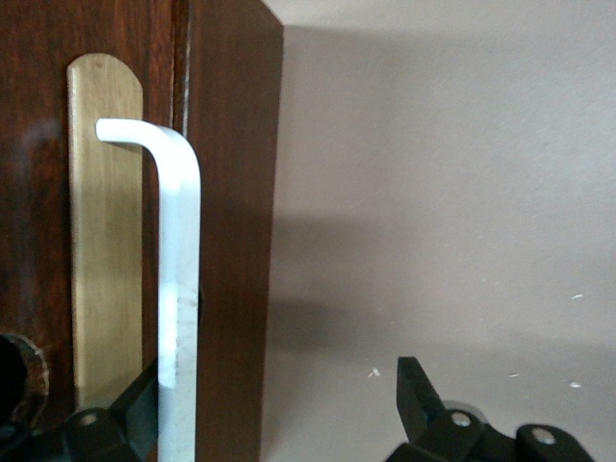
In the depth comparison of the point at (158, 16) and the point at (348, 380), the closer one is the point at (158, 16).
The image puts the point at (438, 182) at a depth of 9.3 inches.
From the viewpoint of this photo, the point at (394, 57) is 9.3 inches away.
